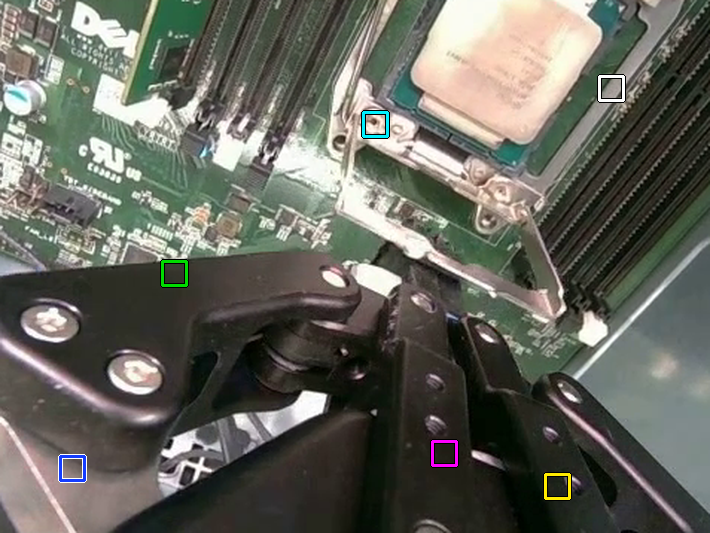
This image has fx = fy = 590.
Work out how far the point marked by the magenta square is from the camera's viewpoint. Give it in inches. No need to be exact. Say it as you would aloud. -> Three inches.
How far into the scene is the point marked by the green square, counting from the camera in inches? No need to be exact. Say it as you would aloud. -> Four inches.
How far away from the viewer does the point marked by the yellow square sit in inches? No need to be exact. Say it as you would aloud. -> Three inches.
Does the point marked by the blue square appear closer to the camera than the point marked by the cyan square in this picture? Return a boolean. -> True
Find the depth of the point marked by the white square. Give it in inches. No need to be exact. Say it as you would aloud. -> Seven inches.
